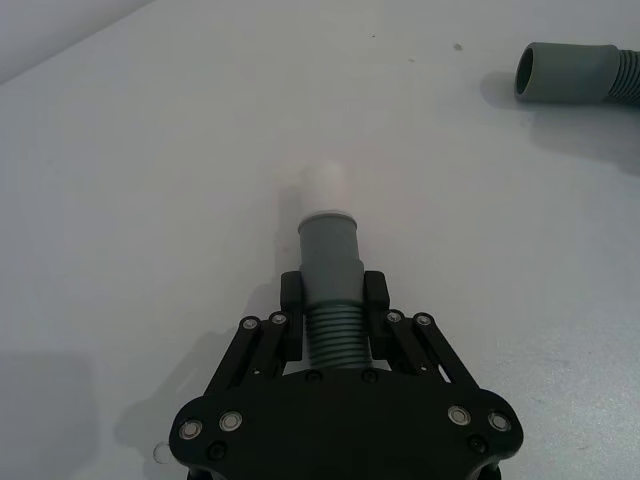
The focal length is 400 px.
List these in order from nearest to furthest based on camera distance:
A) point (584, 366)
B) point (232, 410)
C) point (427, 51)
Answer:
1. point (232, 410)
2. point (584, 366)
3. point (427, 51)

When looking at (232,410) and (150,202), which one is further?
(150,202)

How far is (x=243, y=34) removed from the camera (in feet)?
0.607

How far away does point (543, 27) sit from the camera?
0.223 meters

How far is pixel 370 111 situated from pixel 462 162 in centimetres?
4.6

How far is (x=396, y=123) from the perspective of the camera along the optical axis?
0.173 metres

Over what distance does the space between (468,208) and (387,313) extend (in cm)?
5.6

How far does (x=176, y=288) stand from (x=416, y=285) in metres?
0.083

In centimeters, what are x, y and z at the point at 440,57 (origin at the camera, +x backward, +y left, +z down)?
(-19.8, -6.1, -9.3)

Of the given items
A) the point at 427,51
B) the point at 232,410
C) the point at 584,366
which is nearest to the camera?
the point at 232,410

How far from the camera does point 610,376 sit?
13.8cm

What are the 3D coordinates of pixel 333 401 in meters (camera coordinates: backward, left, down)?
(-0.096, -0.004, 0.039)

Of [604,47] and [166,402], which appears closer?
[166,402]

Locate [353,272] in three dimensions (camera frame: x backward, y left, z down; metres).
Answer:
(-0.147, -0.013, 0.011)

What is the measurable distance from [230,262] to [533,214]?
0.124m

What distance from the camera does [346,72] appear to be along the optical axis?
0.598ft

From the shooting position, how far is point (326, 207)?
15.6 cm

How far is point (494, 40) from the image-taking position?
211 mm

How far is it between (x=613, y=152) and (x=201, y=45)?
0.202m

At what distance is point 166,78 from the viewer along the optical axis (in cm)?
17.0

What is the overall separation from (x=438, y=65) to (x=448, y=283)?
4.54 inches

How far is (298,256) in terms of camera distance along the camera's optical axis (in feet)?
0.482
